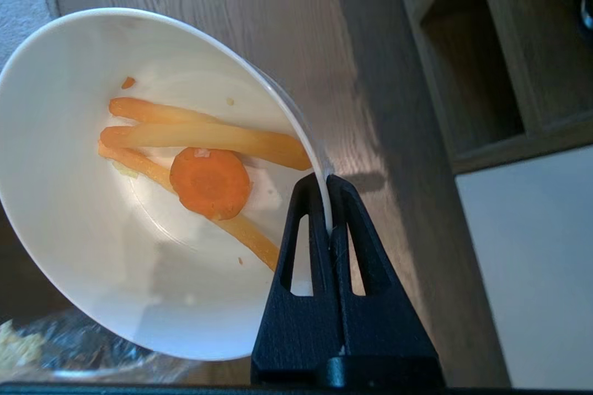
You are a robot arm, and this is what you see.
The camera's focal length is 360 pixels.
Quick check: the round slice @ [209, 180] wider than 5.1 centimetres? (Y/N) N
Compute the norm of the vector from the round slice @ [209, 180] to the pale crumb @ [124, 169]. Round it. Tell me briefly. Straight-line distance, the round slice @ [209, 180] to the pale crumb @ [124, 169]: 5 centimetres.
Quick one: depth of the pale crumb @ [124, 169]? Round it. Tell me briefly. The distance between the lens and the pale crumb @ [124, 169] is 16 centimetres.
